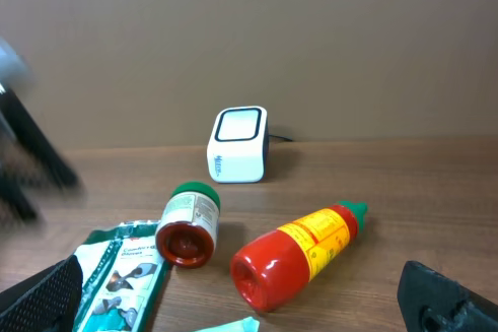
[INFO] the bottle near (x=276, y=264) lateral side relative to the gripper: right
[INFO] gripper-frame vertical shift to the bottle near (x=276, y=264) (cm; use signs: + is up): -12.7
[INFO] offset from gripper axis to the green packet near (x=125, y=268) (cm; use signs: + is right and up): (-12.7, -18.9)
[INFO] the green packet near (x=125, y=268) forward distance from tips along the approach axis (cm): 20.1
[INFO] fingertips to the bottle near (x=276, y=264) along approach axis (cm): 14.1
